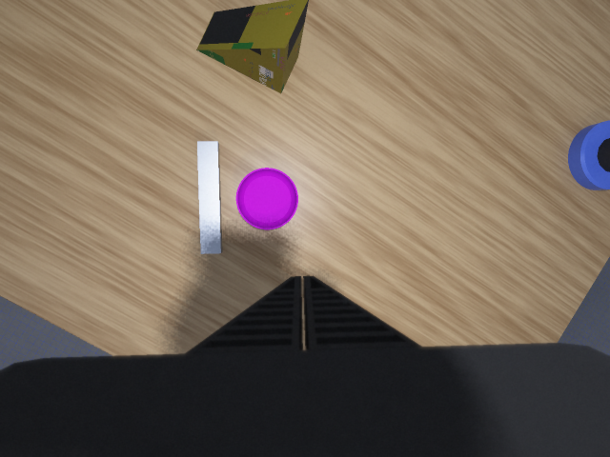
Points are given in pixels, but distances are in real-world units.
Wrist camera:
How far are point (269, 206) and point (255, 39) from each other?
17 cm
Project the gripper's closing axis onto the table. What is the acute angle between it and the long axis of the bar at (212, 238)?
90°
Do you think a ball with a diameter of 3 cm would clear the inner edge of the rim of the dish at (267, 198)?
Yes
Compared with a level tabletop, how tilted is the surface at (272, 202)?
0°
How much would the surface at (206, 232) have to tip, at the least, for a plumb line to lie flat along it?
90°
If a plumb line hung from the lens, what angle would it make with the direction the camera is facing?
7°
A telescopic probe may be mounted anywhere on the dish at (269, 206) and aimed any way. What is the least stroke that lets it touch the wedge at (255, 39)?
9 cm
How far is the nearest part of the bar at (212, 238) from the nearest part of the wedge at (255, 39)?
9 cm
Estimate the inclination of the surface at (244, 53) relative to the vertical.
1°
